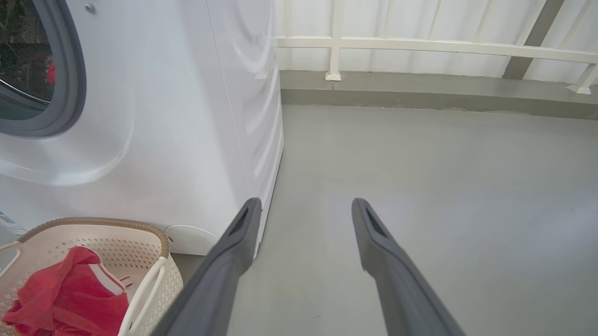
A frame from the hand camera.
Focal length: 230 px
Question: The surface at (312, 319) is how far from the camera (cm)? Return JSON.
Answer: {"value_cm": 41.8}

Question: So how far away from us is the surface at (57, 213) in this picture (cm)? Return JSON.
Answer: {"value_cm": 42.6}

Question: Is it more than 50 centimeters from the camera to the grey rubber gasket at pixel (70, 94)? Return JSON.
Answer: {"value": false}

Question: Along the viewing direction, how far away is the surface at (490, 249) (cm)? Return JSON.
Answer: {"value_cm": 51.0}

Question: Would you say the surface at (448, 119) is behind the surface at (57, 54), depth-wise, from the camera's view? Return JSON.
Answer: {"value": true}

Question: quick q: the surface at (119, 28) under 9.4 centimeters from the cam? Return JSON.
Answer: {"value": false}

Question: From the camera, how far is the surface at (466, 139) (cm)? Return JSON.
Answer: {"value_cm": 84.0}

